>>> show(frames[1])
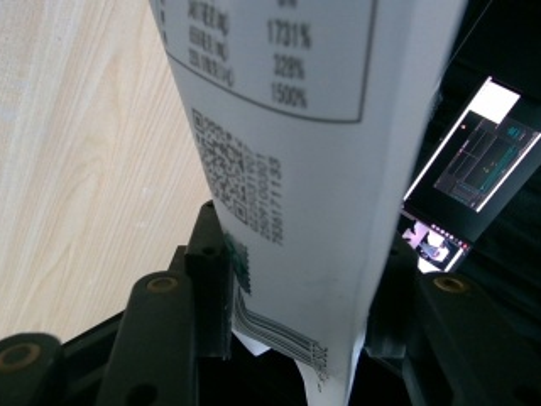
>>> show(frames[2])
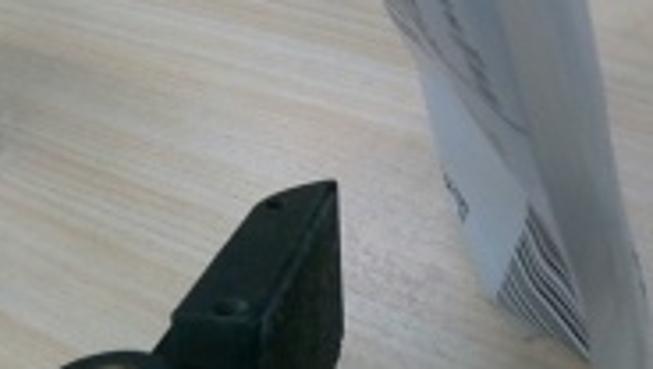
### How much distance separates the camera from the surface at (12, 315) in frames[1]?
10.8 inches

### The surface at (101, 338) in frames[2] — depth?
7.1 inches

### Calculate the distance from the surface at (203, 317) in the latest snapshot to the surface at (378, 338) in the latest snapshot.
3.6 inches

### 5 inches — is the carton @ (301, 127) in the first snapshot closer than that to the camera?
yes

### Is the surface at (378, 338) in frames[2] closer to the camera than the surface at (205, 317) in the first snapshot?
no

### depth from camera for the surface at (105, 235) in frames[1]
12.7 inches

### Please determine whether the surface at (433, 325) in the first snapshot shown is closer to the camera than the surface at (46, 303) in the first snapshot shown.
yes

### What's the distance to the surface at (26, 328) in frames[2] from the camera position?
7.4 inches

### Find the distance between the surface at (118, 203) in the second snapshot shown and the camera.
8.0 inches

